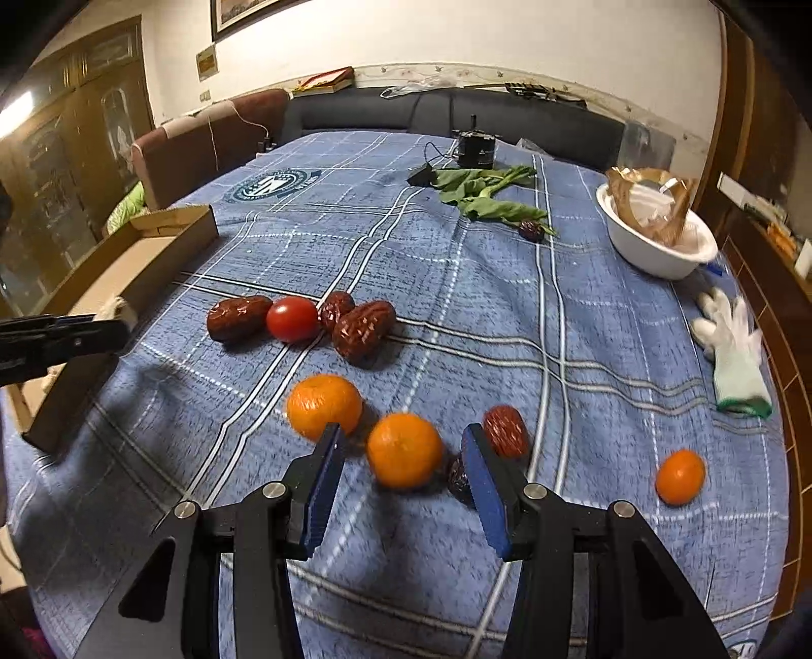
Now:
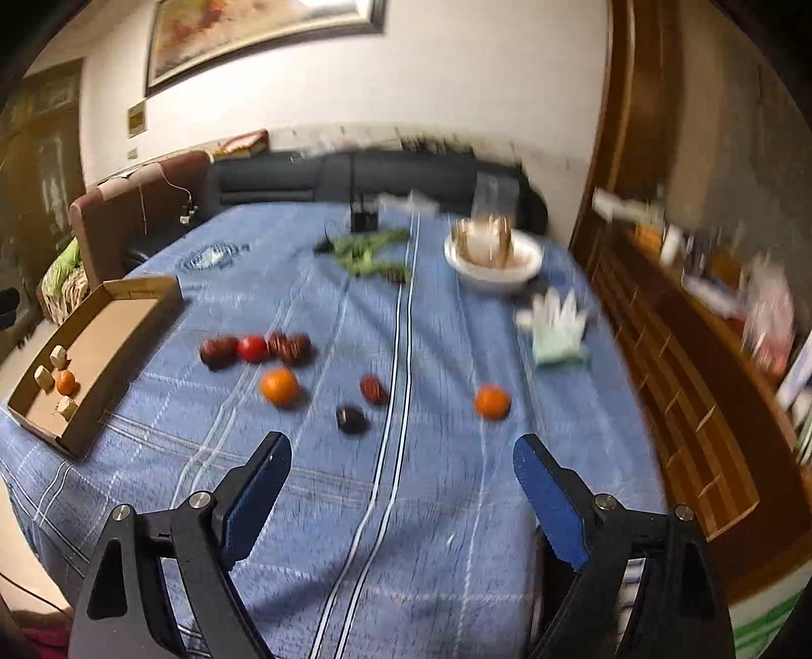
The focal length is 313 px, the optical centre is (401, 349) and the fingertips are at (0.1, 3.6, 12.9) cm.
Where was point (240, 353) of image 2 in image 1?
[272, 327]
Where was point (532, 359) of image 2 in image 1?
[713, 393]
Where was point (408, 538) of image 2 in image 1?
out of view
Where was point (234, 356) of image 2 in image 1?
[263, 331]
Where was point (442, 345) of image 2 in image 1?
[609, 353]
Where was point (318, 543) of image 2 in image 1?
out of view
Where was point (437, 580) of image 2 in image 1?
out of view
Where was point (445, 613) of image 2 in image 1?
out of view
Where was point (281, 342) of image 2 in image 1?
[343, 315]
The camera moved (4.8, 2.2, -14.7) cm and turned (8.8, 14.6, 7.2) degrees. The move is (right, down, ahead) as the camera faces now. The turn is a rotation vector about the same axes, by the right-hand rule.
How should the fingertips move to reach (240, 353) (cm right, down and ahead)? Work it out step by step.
Match in image 1: (272, 327)
Lens distortion: too large to triangulate
Depth ≈ 30.3 cm
Right of the camera ≈ -17.3 cm
Down from the camera ≈ 0.3 cm
Offset = (right, down, depth) - fingertips = (-17.3, 0.3, 30.3) - (0.1, 3.6, 12.9) = (-17.4, -3.3, 17.4) cm
Would the fingertips close on that exact spot? no
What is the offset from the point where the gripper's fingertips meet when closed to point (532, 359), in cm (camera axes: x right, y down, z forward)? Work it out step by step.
Match in image 1: (713, 393)
Lens distortion: too large to triangulate
Depth ≈ 34.7 cm
Right of the camera ≈ 15.5 cm
Down from the camera ≈ 1.2 cm
Offset = (right, down, depth) - fingertips = (15.5, 1.2, 34.7) - (0.1, 3.6, 12.9) = (15.4, -2.4, 21.8) cm
Would the fingertips close on that exact spot? no
